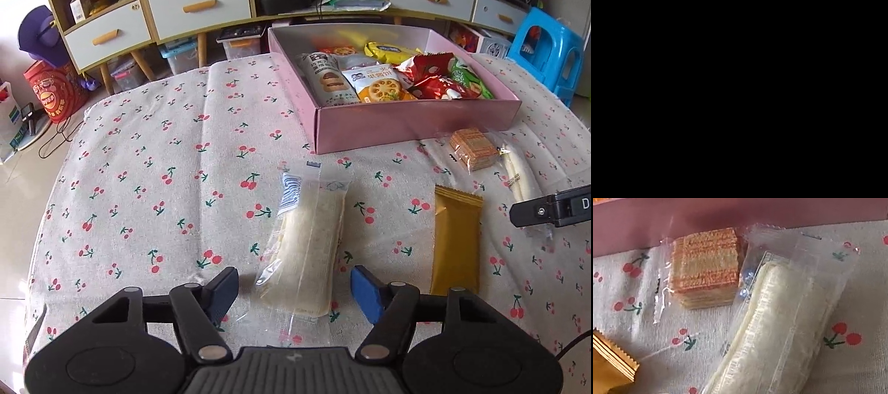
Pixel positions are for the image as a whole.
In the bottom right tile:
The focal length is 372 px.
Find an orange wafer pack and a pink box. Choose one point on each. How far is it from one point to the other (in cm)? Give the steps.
Orange wafer pack: at (706, 268), depth: about 17.7 cm
Pink box: at (706, 215), depth: about 19.0 cm
Offset in the image plane: about 3.0 cm
Depth offset = 19.0 - 17.7 = 1.3 cm
Straight-line distance = sqrt(offset in the image plane^2 + depth offset^2) = sqrt(3.0^2 + 1.3^2) = 3.3 cm
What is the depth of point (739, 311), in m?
0.178
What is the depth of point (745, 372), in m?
0.148
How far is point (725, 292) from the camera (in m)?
0.177
